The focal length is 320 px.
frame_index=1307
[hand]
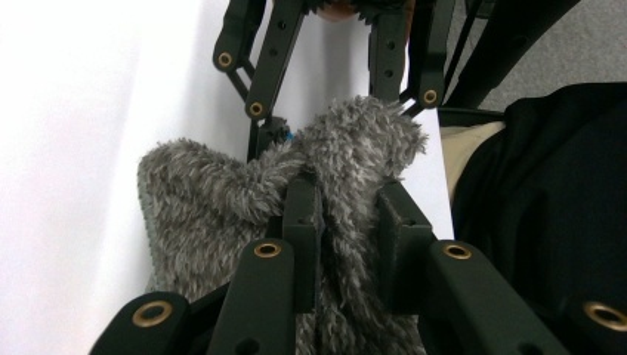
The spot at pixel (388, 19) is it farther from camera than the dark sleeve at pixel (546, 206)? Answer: Nope.
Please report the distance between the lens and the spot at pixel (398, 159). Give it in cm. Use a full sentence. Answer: Relative to the camera, the spot at pixel (398, 159) sits at a depth of 9.1 centimetres.
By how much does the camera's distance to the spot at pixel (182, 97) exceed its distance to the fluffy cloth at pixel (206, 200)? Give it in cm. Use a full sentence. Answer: The camera's distance to the spot at pixel (182, 97) is greater than its distance to the fluffy cloth at pixel (206, 200) by 10.5 centimetres.
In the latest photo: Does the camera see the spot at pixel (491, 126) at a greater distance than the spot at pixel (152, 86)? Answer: Yep.
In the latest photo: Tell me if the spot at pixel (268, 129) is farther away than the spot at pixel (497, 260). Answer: Nope.
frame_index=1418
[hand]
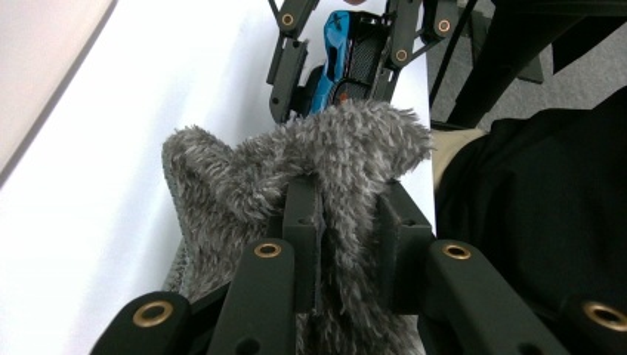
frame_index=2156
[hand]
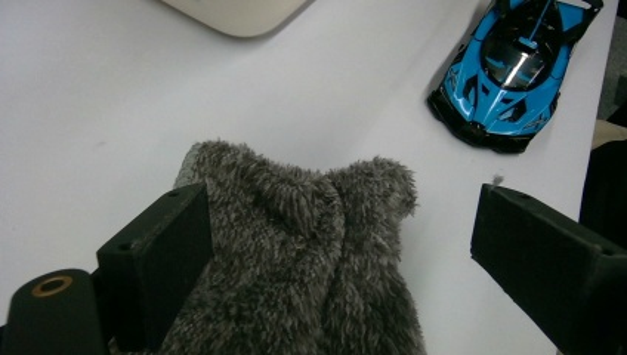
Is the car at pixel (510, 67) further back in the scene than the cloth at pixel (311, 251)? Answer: Yep.
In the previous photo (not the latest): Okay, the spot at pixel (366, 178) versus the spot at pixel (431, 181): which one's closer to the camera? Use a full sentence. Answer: Comparing the spot at pixel (366, 178) and the spot at pixel (431, 181), the smaller distance from the camera belongs to the spot at pixel (366, 178).
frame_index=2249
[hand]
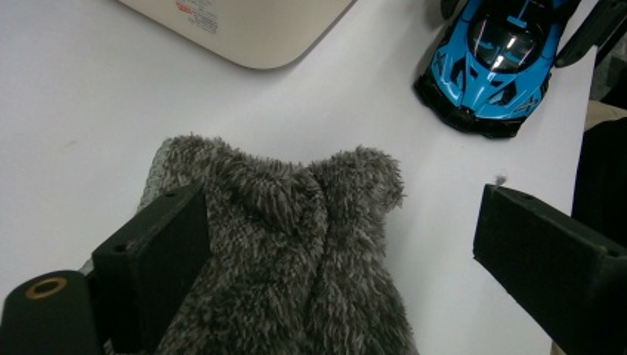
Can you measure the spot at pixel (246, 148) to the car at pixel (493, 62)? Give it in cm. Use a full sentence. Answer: The actual distance between the spot at pixel (246, 148) and the car at pixel (493, 62) is close to 15.2 centimetres.
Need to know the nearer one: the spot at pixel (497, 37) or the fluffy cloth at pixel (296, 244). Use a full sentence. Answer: Looking at the spot at pixel (497, 37) and the fluffy cloth at pixel (296, 244), what sits nearer the lens is the fluffy cloth at pixel (296, 244).
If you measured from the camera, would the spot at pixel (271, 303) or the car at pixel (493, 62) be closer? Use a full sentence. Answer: Of the spot at pixel (271, 303) and the car at pixel (493, 62), the shallower in depth is the spot at pixel (271, 303).
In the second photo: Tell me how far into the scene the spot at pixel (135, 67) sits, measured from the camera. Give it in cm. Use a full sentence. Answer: The range from the camera to the spot at pixel (135, 67) is 25.0 centimetres.
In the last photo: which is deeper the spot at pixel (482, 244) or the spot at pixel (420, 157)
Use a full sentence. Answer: Comparing the spot at pixel (420, 157) and the spot at pixel (482, 244), the more distant object is the spot at pixel (420, 157).
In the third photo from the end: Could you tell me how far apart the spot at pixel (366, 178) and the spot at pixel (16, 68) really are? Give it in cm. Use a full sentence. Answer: distance from the spot at pixel (366, 178) to the spot at pixel (16, 68) is roughly 26.2 centimetres
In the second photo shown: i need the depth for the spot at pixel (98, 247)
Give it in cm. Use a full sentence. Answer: Looking through the camera, the spot at pixel (98, 247) is about 19.7 centimetres away.
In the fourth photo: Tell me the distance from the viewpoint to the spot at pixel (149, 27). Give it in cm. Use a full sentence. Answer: Relative to the camera, the spot at pixel (149, 27) sits at a depth of 21.0 centimetres.
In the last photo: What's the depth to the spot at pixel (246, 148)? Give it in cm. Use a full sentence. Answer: The spot at pixel (246, 148) sits 17.7 centimetres from the camera.
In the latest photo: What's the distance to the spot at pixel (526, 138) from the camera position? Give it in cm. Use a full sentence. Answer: Looking through the camera, the spot at pixel (526, 138) is about 19.6 centimetres away.
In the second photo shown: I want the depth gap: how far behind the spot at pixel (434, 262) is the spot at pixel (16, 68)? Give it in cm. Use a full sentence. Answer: Along the optical axis, the spot at pixel (16, 68) is offset behind the spot at pixel (434, 262) by 15.1 centimetres.
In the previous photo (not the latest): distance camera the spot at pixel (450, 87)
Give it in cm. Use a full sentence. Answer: From the lens, the spot at pixel (450, 87) is about 19.8 centimetres away.
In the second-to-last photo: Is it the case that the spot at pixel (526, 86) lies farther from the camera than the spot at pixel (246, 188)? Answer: Yep.
